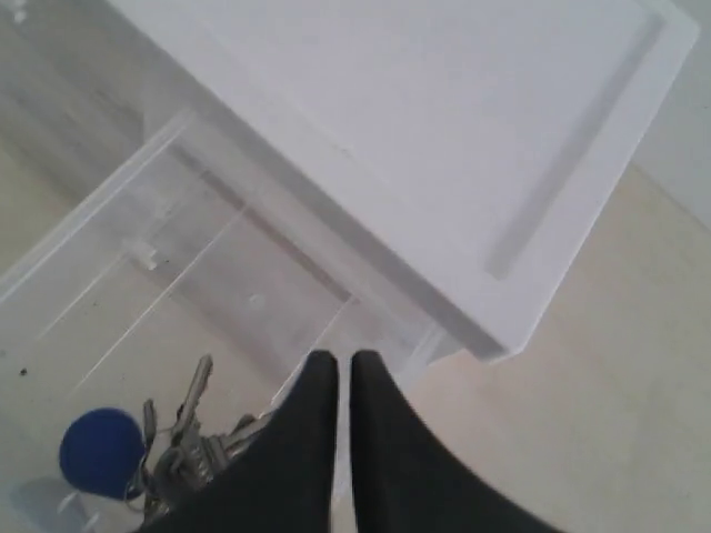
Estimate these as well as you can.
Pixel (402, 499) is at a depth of 6.5 cm.
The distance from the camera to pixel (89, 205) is 40.0 cm.
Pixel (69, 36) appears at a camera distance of 45.3 cm.
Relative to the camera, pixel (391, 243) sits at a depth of 20.3 cm.
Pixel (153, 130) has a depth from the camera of 44.0 cm.
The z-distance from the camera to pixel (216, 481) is 6.8 cm.
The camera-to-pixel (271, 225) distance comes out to 44.2 cm.
